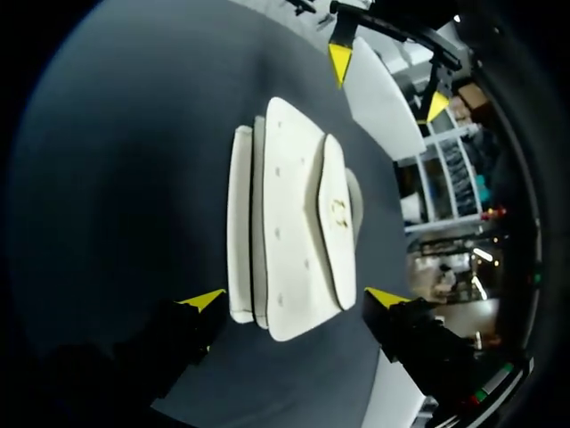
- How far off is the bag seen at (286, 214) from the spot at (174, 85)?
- About 18.9cm
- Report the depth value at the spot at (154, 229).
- About 11.8cm
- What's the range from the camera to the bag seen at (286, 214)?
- About 13.7cm
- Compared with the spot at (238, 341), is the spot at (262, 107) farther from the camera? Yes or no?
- Yes
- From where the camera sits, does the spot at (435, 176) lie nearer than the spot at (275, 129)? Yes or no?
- No
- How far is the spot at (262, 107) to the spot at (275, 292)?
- About 22.2cm
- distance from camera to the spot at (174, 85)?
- About 13.2cm
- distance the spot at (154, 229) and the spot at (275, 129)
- About 12.6cm
